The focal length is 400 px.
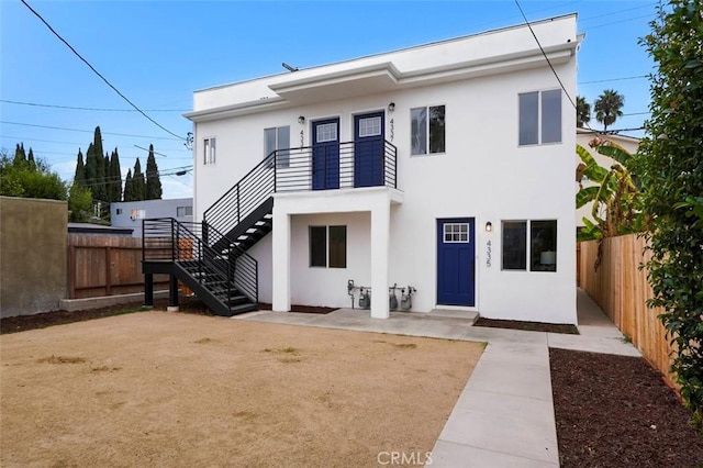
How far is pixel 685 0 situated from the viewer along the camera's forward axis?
7.50 ft

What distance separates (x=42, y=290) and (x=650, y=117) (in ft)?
42.8

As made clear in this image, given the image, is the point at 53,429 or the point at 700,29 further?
the point at 53,429

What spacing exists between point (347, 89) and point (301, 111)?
76.9 inches

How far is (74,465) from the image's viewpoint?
332cm

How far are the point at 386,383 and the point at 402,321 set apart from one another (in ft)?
13.7

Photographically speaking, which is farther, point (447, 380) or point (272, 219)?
point (272, 219)

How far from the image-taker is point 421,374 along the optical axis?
18.9ft

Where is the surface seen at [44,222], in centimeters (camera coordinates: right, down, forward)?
(-810, -30, 1052)

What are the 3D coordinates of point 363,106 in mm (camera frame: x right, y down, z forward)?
(329, -3648, 11367)

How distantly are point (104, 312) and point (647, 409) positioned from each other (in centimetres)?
1207

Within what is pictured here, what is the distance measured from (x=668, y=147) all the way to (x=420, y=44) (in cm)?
934

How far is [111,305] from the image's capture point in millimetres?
11906

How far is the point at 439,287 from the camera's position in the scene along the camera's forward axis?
10484 millimetres

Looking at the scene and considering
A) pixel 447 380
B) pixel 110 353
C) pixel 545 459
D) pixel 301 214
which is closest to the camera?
pixel 545 459

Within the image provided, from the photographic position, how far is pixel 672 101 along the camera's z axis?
2520 mm

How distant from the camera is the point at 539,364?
6.16 m

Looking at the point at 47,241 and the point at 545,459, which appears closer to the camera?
the point at 545,459

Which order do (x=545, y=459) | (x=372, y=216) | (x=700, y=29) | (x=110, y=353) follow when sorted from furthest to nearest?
1. (x=372, y=216)
2. (x=110, y=353)
3. (x=545, y=459)
4. (x=700, y=29)

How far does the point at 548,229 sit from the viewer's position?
30.9 feet

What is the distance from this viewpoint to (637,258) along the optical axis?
23.5 feet

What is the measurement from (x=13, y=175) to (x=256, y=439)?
89.7 ft

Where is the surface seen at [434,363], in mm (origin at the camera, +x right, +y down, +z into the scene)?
(1305, 2031, 6273)
